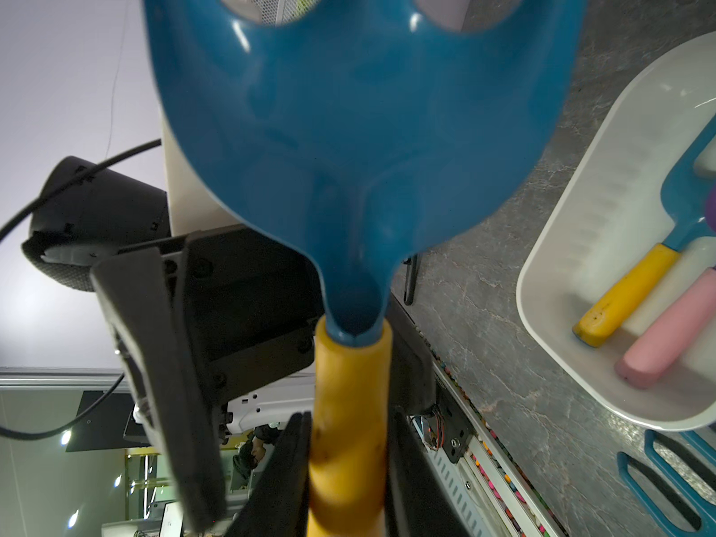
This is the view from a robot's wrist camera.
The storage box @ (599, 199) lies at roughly 11.6 inches from the camera.
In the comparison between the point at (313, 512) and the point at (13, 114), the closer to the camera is the point at (313, 512).
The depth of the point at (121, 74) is 18.8 inches.
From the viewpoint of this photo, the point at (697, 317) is 9.3 inches away.
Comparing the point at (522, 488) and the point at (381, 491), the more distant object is the point at (522, 488).
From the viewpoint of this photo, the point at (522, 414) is 15.1 inches away.
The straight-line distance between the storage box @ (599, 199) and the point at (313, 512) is 13.7 inches.
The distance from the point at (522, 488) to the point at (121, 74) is 32.1 inches.
